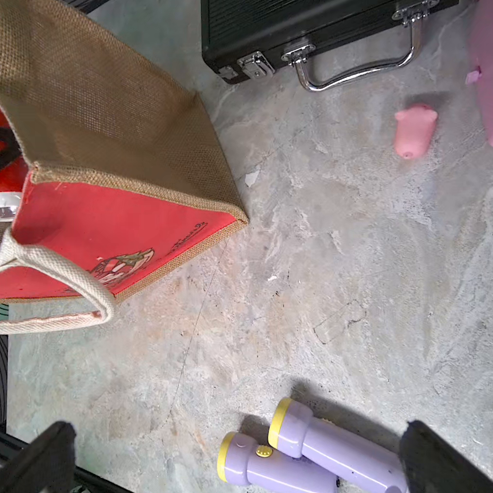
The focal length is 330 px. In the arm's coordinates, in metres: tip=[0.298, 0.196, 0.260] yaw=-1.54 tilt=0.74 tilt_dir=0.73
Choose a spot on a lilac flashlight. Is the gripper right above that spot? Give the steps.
Lilac flashlight: at (362, 462)
Spot straight below the gripper: (368, 330)
Gap right in the image ≈ -0.003 m
Gap up in the image ≈ -0.105 m
Image right, in the arm's axes = (cos(yaw), sin(yaw)) = (cos(-1.54), sin(-1.54)) = (0.031, -1.000)
Image up, in the arm's axes = (-sin(yaw), cos(yaw)) = (1.000, 0.031)
Move = gap right × image right + gap up × image up = -0.003 × (0.031, -1.000) + (-0.105) × (1.000, 0.031) = (-0.105, 0.000) m
New position = tip + move = (0.298, 0.196) + (-0.105, 0.000) = (0.193, 0.196) m
Length of the move = √((-0.105)² + 0.000²) = 0.105 m
Lined up (within 0.02 m)? 0.105 ≥ 0.02, so no
